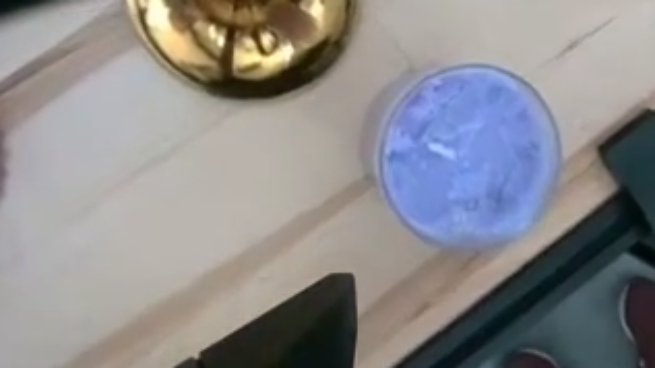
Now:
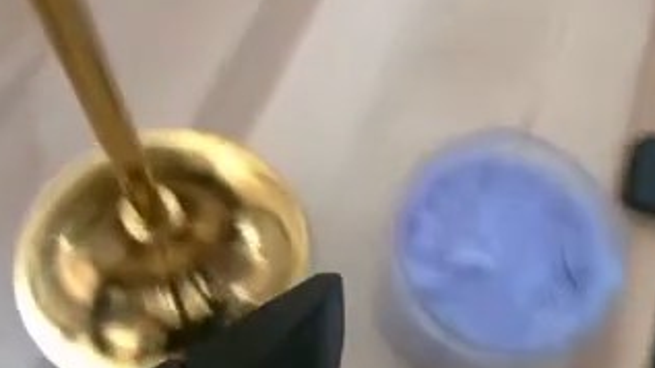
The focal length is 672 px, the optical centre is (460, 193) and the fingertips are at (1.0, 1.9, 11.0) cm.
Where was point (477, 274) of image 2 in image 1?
[436, 159]
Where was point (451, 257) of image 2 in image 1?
[427, 138]
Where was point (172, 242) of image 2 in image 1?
[256, 2]
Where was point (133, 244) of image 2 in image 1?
out of view
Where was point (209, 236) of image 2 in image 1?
out of view
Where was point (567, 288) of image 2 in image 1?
[490, 205]
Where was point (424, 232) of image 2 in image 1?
[422, 108]
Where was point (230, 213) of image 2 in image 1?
out of view
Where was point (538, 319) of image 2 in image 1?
[454, 211]
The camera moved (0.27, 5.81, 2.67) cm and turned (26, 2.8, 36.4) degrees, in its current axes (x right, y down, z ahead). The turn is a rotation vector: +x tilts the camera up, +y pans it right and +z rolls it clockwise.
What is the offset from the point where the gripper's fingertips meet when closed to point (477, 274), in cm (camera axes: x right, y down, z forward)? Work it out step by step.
Match in image 1: (436, 159)
Lens distortion: small
Without the rotation = (436, 159) rotated by (-26, -2.8, -36.4) degrees = (485, 493)
Disparity in y = 493 - 274 = 219 px
Pixels from centre = 493 - 193 = 300 px
Depth = (focal length * move down - pixels from centre * move ahead) / disparity = (672 * 5.81 - 300 * 2.67) / 219 = (3904.32 - 801) / 219 = 3103.32 / 219 = 14.2 cm
Right of the camera = (x - centre x) * depth / focal length = (477 - 460) * 14.2 / 672 = 0.4 cm
Down from the camera = (y - centre y) * depth / focal length = (274 - 193) * 14.2 / 672 = 1.7 cm
Offset = (right, down, depth) - fingertips = (0.4, 1.7, 14.2) - (1.0, 1.9, 11.0) = (-0.6, -0.2, 3.2) cm
Between the fingers? no
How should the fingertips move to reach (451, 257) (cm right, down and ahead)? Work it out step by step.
Match in image 1: (427, 138)
Lens distortion: small
Without the rotation = (427, 138) rotated by (-26, -2.8, -36.4) degrees = (464, 479)
Disparity in y = 479 - 257 = 222 px
Pixels from centre = 479 - 193 = 286 px
Depth = (focal length * move down - pixels from centre * move ahead) / disparity = (672 * 5.81 - 286 * 2.67) / 222 = (3904.32 - 763.62) / 222 = 3140.7 / 222 = 14.1 cm
Right of the camera = (x - centre x) * depth / focal length = (451 - 460) * 14.1 / 672 = -0.2 cm
Down from the camera = (y - centre y) * depth / focal length = (257 - 193) * 14.1 / 672 = 1.3 cm
Offset = (right, down, depth) - fingertips = (-0.2, 1.3, 14.1) - (1.0, 1.9, 11.0) = (-1.2, -0.6, 3.1) cm
Between the fingers? no
